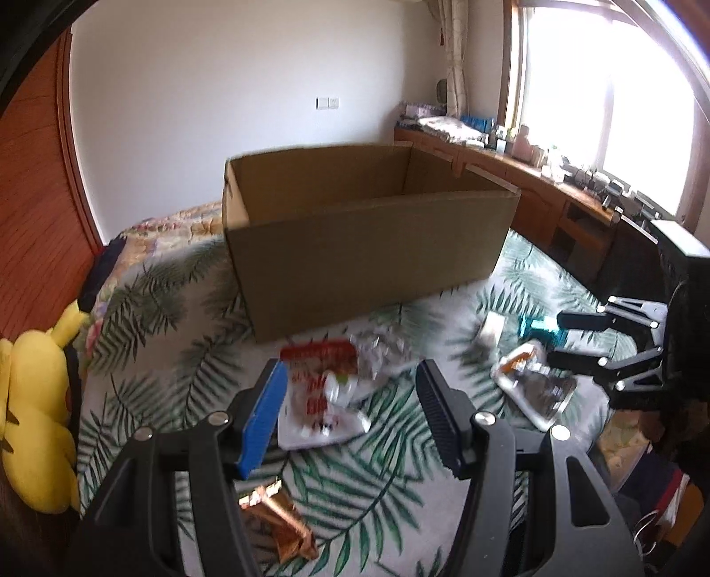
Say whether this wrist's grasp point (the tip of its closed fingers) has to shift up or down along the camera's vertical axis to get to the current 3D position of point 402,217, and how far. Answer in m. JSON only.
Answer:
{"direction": "up", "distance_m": 0.097}

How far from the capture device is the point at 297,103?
62.35 inches

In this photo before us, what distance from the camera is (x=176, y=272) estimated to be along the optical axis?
0.32m

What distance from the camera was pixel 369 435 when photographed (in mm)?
183

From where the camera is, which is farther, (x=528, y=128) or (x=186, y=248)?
(x=528, y=128)

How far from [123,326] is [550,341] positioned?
0.50m

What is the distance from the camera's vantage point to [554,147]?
1077mm

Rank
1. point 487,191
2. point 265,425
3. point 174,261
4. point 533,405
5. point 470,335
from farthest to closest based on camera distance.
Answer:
point 174,261
point 487,191
point 470,335
point 533,405
point 265,425

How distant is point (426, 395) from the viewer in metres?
0.10

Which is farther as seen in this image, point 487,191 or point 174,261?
point 174,261

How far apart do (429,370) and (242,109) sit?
204.0 centimetres

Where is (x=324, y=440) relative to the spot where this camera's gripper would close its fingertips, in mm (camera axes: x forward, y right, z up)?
(39, -20, -66)

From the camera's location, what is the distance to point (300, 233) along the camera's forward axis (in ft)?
0.60

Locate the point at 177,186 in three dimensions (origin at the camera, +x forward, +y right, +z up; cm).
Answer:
(157.6, -128.1, 79.5)

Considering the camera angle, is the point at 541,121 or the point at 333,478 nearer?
the point at 333,478

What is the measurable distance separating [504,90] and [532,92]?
0.715 ft

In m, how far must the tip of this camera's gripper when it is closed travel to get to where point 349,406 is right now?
0.09

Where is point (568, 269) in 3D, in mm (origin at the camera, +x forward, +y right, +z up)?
(1317, 1355, 159)

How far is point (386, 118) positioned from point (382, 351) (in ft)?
7.46

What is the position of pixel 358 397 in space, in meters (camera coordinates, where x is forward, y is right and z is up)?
(0.200, 0.004, -0.079)

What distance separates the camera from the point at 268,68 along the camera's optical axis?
1317 mm

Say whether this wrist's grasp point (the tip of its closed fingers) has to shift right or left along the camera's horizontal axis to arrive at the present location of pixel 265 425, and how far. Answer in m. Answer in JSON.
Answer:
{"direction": "left", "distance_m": 0.031}

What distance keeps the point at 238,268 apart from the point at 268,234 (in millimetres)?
34

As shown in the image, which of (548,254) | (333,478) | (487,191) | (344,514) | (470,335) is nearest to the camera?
(344,514)

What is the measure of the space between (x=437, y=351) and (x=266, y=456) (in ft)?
0.57

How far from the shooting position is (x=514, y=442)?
0.201ft

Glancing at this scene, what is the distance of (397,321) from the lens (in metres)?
0.27
